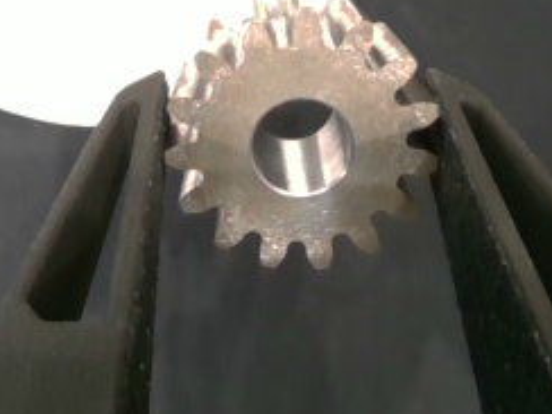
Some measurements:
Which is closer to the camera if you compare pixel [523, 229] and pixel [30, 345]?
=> pixel [30, 345]
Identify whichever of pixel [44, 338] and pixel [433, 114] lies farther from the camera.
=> pixel [433, 114]
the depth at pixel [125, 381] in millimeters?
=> 72 millimeters
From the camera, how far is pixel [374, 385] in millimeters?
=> 212 millimeters
